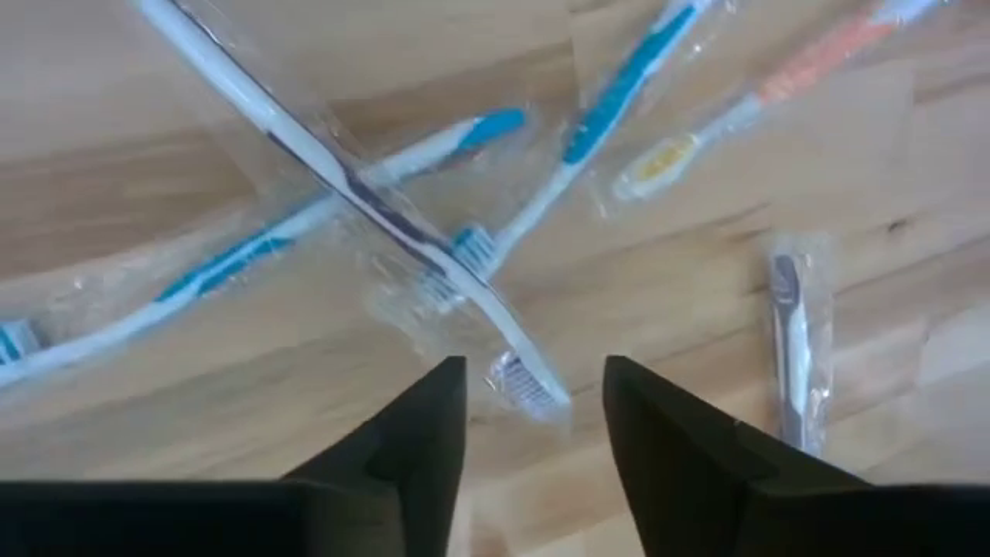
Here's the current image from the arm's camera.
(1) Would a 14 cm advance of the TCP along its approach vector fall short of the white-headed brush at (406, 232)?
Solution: no
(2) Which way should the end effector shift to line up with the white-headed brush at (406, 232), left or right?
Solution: My answer: left.
